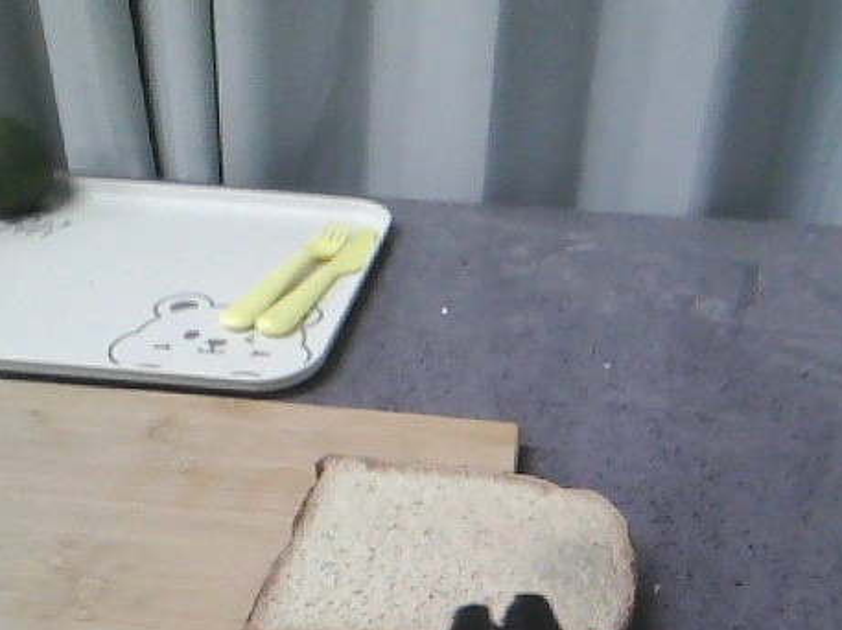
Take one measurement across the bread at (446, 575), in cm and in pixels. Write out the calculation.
Physical size ≈ 13.6 cm
Edge pixels: (273, 564), (633, 588)
Size in pixels = √((633 − 273)² + (588 − 564)²) = 361 px
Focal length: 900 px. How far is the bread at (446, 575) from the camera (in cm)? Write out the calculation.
Distance from the camera = focal length × physical size ÷ size in pixels = 900 × 13.6 ÷ 361 = 33.9 cm
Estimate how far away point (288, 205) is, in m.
0.69
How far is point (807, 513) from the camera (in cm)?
43.0
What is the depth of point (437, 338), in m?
0.55
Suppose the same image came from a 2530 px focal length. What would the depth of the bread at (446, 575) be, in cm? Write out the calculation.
Distance from the camera = focal length × physical size ÷ size in pixels = 2530 × 13.6 ÷ 361 = 95.3 cm
